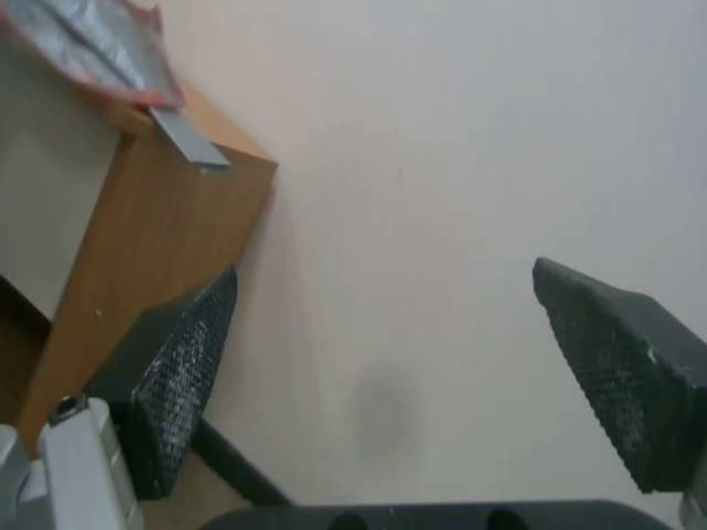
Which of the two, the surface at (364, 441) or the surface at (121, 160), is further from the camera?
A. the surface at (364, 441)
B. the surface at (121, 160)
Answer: A
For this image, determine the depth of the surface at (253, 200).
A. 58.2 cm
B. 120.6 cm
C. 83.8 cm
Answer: A
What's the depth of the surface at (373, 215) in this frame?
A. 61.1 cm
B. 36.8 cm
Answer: A
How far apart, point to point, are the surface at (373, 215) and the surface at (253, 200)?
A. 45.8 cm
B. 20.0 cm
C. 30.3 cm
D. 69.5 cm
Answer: B
